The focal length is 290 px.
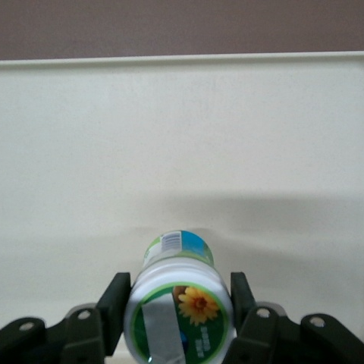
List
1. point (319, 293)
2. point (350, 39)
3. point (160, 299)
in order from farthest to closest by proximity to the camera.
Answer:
point (319, 293)
point (350, 39)
point (160, 299)

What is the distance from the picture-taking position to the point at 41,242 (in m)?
0.267

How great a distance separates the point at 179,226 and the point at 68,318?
15.5 cm

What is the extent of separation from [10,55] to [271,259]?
280 millimetres

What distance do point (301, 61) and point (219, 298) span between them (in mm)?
196

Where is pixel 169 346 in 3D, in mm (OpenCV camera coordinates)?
(-5, 76, 134)

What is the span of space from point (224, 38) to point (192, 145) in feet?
0.296

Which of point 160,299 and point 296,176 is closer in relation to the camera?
point 160,299

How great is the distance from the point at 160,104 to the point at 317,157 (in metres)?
0.138

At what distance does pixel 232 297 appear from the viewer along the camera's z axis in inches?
5.21

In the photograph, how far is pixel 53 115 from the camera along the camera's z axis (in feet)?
0.826

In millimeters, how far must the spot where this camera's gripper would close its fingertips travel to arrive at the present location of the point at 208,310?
26

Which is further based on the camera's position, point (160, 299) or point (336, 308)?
point (336, 308)

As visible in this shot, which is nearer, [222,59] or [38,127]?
[222,59]

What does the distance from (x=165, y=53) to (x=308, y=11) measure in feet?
0.391

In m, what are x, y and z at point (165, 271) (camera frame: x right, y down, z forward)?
(-0.008, 0.041, 0.135)

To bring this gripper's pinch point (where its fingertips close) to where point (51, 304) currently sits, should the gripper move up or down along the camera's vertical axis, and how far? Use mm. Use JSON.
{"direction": "down", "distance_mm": 59}

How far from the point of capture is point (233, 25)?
0.231m

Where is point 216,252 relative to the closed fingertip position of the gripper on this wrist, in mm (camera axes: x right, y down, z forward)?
(31, 8, 100)

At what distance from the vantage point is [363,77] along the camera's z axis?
22.6 centimetres

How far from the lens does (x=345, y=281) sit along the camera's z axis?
0.818 ft

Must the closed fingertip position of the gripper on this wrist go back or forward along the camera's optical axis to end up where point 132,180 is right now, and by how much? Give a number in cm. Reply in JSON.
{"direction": "forward", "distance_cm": 9.8}

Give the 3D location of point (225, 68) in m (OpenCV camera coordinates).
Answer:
(0.036, -0.093, 0.235)

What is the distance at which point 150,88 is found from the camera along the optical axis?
242 millimetres

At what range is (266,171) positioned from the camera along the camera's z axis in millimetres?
243

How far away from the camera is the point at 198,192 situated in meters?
0.250

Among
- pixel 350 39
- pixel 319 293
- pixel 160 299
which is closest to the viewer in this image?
pixel 160 299
